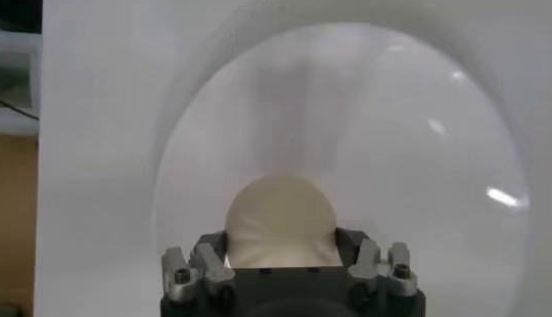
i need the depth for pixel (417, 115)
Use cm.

30.1 cm

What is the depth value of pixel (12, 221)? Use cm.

96.4 cm

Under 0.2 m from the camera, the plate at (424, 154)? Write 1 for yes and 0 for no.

0

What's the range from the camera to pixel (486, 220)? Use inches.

11.9 in

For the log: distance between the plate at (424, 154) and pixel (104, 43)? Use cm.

29.6 cm

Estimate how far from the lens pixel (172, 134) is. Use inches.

10.4 in

